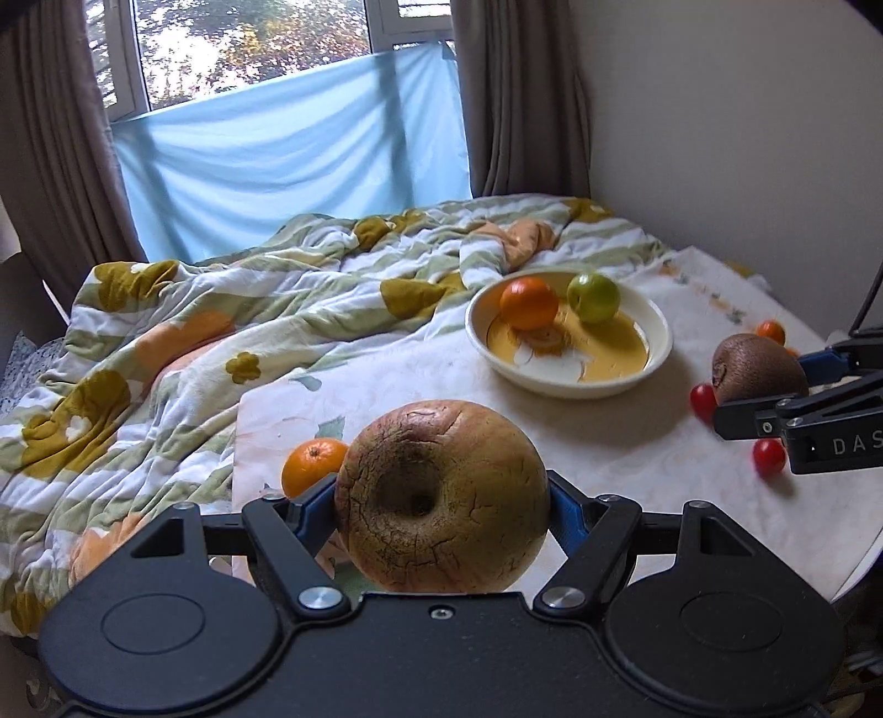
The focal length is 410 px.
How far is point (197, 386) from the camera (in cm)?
63.0
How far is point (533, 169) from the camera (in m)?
1.365
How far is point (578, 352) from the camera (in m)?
0.363
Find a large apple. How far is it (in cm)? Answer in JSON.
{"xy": [441, 497], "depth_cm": 10.8}
